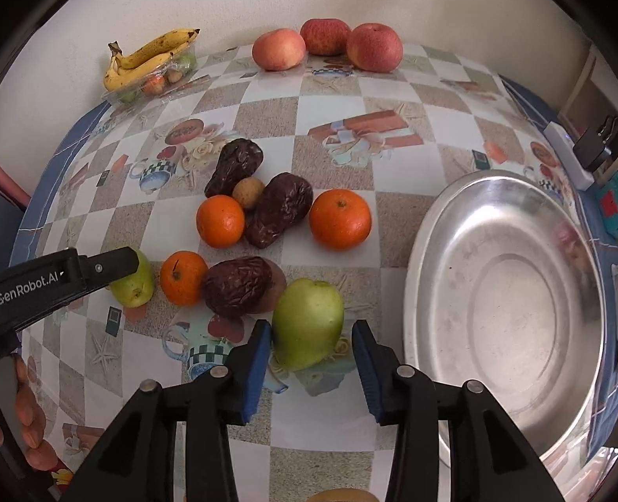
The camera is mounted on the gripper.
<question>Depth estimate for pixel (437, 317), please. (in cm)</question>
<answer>13.8 centimeters</answer>
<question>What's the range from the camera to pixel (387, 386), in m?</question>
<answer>0.067 meters</answer>
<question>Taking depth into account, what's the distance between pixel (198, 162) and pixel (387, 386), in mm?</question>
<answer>231 millimeters</answer>
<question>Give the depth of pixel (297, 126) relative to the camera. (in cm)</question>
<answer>20.6 centimeters</answer>
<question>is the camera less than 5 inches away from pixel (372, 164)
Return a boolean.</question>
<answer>False</answer>
